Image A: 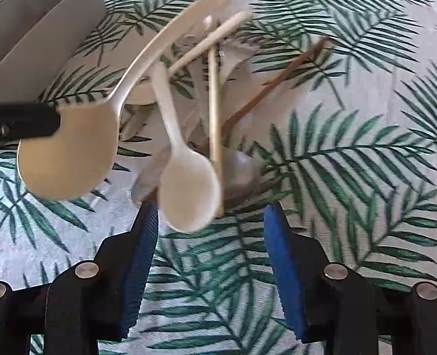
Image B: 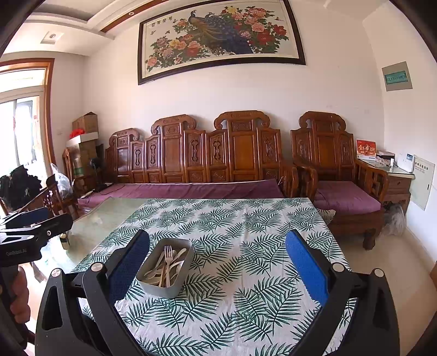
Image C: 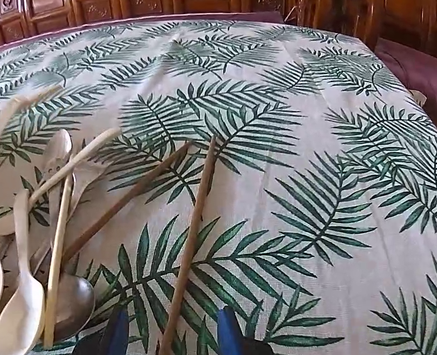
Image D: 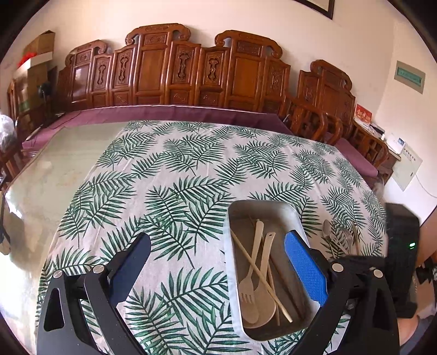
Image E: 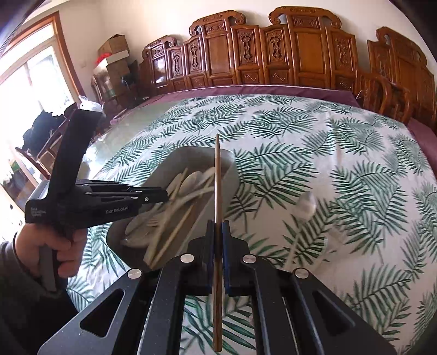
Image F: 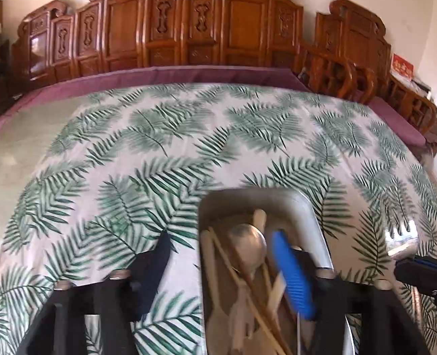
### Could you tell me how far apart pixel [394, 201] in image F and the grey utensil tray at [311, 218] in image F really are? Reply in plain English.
The actual distance between pixel [394, 201] in image F and the grey utensil tray at [311, 218] in image F is close to 25.5cm.

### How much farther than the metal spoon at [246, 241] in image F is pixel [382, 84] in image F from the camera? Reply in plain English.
Seen from the camera, pixel [382, 84] in image F lies further off than the metal spoon at [246, 241] in image F by about 87.0cm.

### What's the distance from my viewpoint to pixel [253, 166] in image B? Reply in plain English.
Judging by eye, pixel [253, 166] in image B is 150.1cm from the camera.

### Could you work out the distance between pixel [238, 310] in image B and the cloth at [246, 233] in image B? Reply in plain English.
The straight-line distance between pixel [238, 310] in image B and the cloth at [246, 233] in image B is 33.8cm.

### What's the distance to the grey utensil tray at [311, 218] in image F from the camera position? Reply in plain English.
The grey utensil tray at [311, 218] in image F appears at a camera distance of 20.1cm.

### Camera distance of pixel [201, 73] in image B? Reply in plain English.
From where the picture was taken, pixel [201, 73] in image B is about 142.6cm away.

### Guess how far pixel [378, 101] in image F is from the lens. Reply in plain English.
The z-distance from the camera to pixel [378, 101] in image F is 101.3cm.

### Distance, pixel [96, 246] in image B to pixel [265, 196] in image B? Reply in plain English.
The direct distance between pixel [96, 246] in image B and pixel [265, 196] in image B works out to 108.1cm.

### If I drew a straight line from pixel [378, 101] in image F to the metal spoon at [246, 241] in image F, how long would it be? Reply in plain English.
The real-world distance between pixel [378, 101] in image F and the metal spoon at [246, 241] in image F is approximately 143.9cm.

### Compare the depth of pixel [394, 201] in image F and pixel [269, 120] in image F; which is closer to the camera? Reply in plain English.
From the camera's viewpoint, the closer of pixel [394, 201] in image F and pixel [269, 120] in image F is pixel [394, 201] in image F.

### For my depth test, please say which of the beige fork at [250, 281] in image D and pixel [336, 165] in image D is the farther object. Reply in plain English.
When the beige fork at [250, 281] in image D and pixel [336, 165] in image D are compared by camera distance, the farther is pixel [336, 165] in image D.

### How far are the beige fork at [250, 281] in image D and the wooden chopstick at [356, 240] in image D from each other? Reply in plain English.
The 3D distance between the beige fork at [250, 281] in image D and the wooden chopstick at [356, 240] in image D comes to 30.1cm.

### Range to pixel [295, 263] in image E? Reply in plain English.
Judging by eye, pixel [295, 263] in image E is 16.7cm from the camera.

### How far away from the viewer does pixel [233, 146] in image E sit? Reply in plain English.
Measured from the camera, pixel [233, 146] in image E is 35.2cm away.

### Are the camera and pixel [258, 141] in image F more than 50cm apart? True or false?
false

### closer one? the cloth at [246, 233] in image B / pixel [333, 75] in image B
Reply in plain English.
When the cloth at [246, 233] in image B and pixel [333, 75] in image B are compared by distance to the camera, the closer is the cloth at [246, 233] in image B.

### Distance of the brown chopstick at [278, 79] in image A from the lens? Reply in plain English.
The camera sees the brown chopstick at [278, 79] in image A at a depth of 22.3cm.

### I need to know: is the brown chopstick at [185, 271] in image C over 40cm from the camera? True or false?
false

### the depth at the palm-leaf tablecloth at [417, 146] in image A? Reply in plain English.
The palm-leaf tablecloth at [417, 146] in image A appears at a camera distance of 18.7cm.

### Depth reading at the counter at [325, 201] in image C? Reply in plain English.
From where the picture was taken, the counter at [325, 201] in image C is about 21.3cm away.

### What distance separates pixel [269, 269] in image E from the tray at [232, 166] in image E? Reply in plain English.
In the real scene, pixel [269, 269] in image E and the tray at [232, 166] in image E are separated by 17.0cm, point to point.

